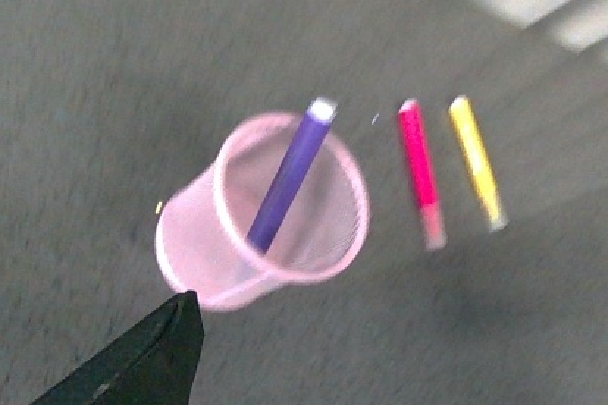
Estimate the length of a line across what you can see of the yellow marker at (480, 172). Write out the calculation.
Actual span ≈ 14.1 cm
Edge pixels: (456, 99), (499, 228)
Apparent span = √((499 − 456)² + (228 − 99)²) = 136 px
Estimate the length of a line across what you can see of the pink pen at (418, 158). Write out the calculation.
Actual span ≈ 14.2 cm
Edge pixels: (407, 102), (437, 248)
Apparent span = √((437 − 407)² + (248 − 102)²) = 149 px
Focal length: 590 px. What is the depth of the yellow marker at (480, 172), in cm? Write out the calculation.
Distance from the camera = focal length × actual span / apparent span = 590 × 14.1 / 136 = 61.2 cm
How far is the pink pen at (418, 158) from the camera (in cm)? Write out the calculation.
Distance from the camera = focal length × actual span / apparent span = 590 × 14.2 / 149 = 56.2 cm
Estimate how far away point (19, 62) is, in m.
0.340
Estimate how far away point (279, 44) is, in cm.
48.5
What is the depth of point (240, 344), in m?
0.357
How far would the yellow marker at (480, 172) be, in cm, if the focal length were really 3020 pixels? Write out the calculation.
Distance from the camera = focal length × actual span / apparent span = 3020 × 14.1 / 136 = 313.1 cm
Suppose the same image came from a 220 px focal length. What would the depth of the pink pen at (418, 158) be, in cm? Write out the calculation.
Distance from the camera = focal length × actual span / apparent span = 220 × 14.2 / 149 = 21.0 cm
